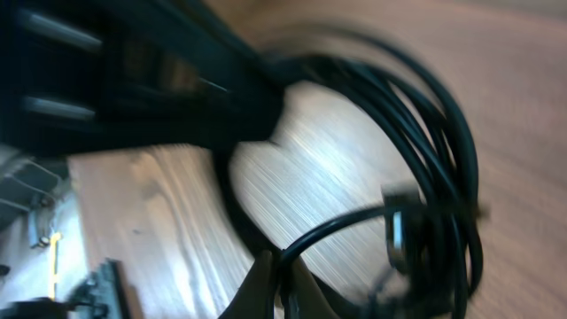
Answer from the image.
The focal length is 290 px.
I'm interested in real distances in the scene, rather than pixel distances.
The distance separating the spot at <432, 30> and the spot at <193, 272> is roughly 545mm.
The estimated depth of the spot at <565, 143> from the camera is 318mm.
The spot at <32, 177> lies at a distance from the spot at <480, 167> of about 2697mm.
The difference in camera distance, the spot at <32, 177> minus the spot at <140, 52>, is 2007mm.
The difference in camera distance, the spot at <170, 286> minus the spot at <480, 167>, is 81mm.
In this photo, of the spot at <193, 272> and the spot at <432, 30>, the more distant one is the spot at <432, 30>.
